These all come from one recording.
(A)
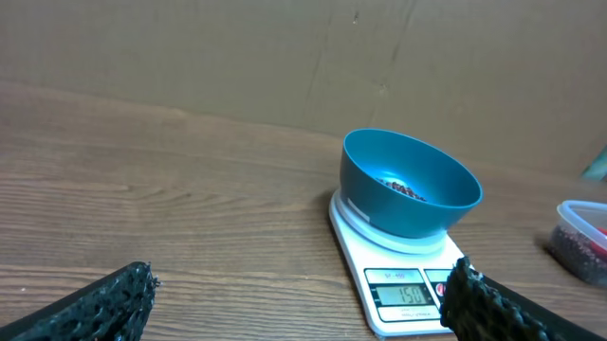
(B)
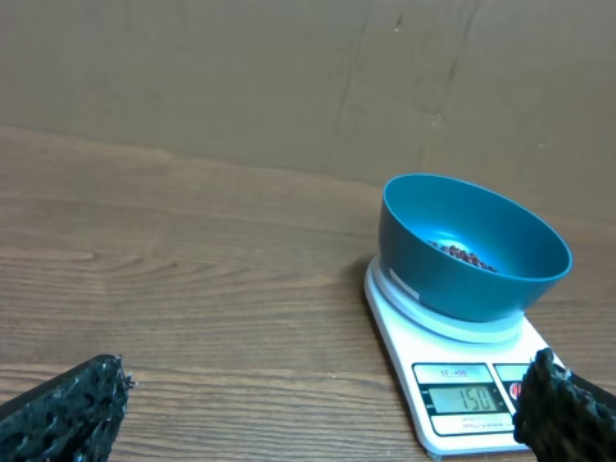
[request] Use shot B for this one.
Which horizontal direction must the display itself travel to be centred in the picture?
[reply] left
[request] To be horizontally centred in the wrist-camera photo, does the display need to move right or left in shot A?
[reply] left
